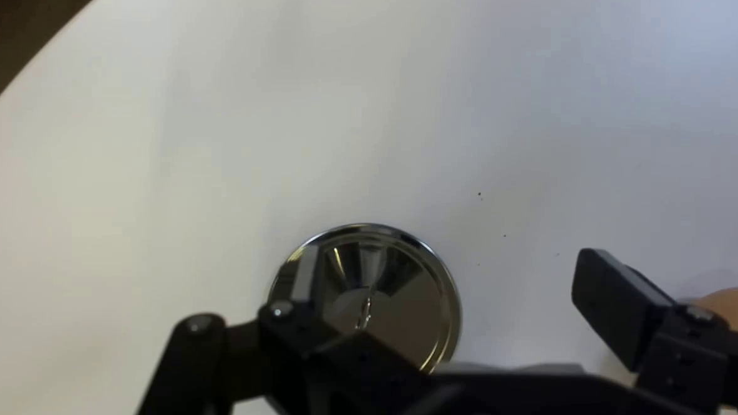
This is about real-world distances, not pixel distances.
point (x=514, y=395) to point (x=364, y=36) straight line - 18.0 centimetres.
depth at point (x=495, y=336) - 23.5 centimetres.
front-most of point (x=514, y=395), point (x=341, y=160) - Point (x=514, y=395).
